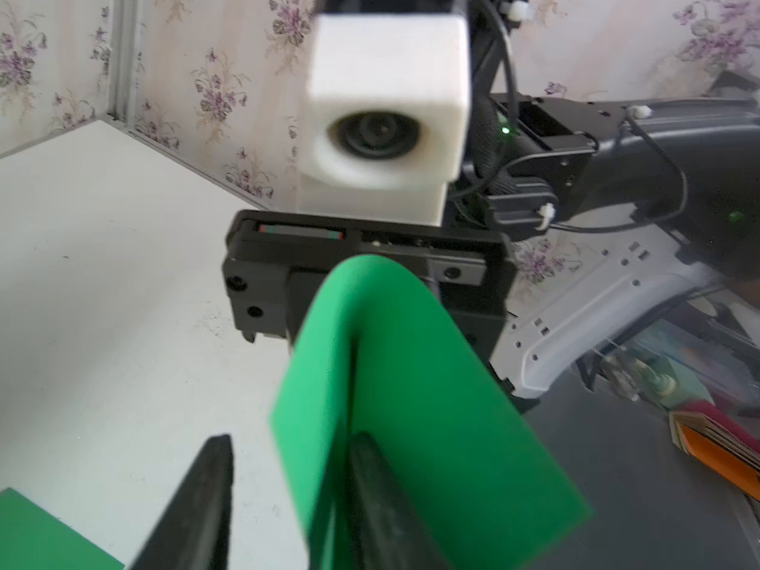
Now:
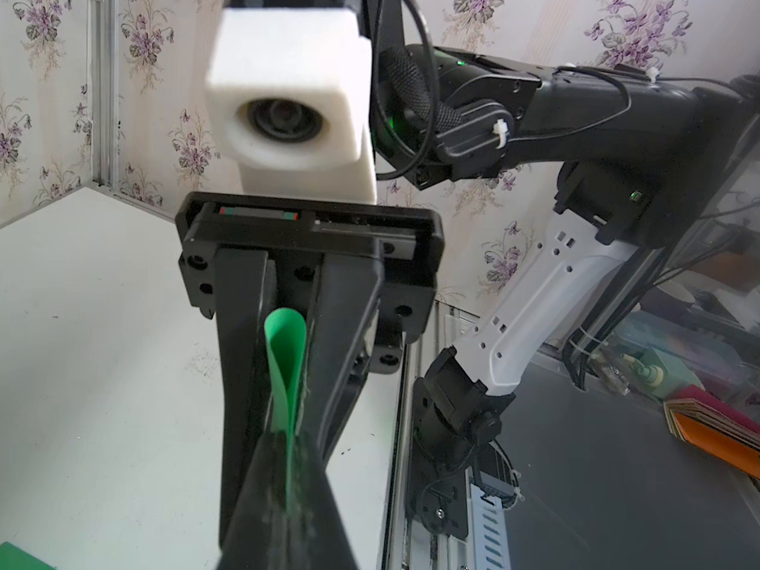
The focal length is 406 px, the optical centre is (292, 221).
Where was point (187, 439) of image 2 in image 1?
[196, 400]
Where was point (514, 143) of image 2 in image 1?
moved
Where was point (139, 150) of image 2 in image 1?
[159, 86]
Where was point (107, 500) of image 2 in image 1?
[113, 455]
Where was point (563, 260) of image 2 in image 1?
[631, 272]
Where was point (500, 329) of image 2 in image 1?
[542, 331]
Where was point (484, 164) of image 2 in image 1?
moved
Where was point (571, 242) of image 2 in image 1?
[644, 254]
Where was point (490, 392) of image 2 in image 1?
[516, 393]
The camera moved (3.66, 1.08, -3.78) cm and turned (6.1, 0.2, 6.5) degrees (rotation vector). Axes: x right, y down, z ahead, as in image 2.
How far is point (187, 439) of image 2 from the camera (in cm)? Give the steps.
Same point in image 1: (196, 400)
Lens distortion: small, but non-square pixels can throw off triangulation
Depth: about 47.7 cm
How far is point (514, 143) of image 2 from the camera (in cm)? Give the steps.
Same point in image 1: it moved, so can't triangulate
Depth: about 24.8 cm
